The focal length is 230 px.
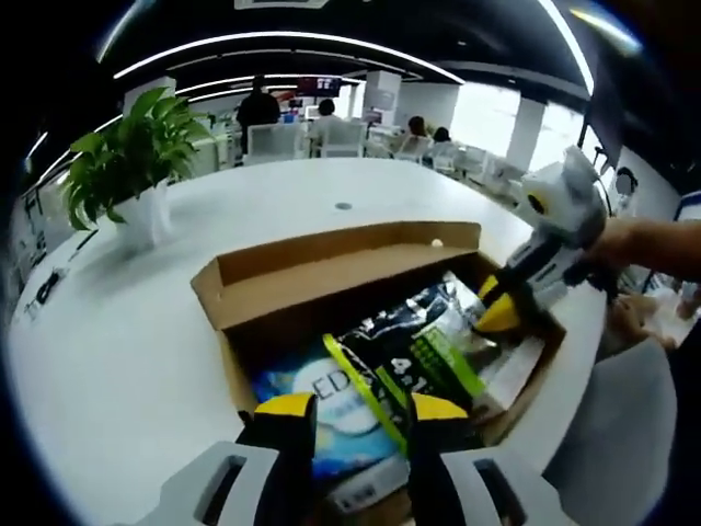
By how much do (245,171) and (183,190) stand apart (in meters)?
0.260

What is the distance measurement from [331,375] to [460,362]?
11.1cm

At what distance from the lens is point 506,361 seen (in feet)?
0.586

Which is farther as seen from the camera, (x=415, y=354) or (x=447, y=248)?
(x=447, y=248)

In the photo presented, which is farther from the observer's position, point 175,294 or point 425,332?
point 175,294

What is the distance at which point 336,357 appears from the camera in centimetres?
18.4

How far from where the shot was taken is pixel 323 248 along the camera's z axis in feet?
1.072

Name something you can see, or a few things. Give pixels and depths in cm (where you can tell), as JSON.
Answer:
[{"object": "small round port", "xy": [343, 205], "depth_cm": 53.0}, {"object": "grey chair", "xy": [615, 439]}, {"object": "open cardboard shoe box", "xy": [330, 263]}, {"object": "soft black-and-silver packet", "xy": [405, 341], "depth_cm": 19.7}, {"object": "white round table", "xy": [131, 329]}, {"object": "potted plant", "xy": [131, 163]}]

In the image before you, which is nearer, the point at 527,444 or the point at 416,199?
the point at 527,444

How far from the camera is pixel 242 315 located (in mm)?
156

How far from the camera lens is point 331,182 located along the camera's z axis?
2.180 ft

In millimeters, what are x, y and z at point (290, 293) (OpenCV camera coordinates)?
(-62, 4, 192)

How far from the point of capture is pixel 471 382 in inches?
6.63

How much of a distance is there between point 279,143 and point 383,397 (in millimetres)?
2080

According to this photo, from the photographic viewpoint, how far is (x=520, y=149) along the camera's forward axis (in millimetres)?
3162

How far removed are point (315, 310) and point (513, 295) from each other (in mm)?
176

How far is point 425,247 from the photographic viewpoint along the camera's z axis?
1.097ft

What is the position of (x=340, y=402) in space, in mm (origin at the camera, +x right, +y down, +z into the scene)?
(-18, 88, 162)
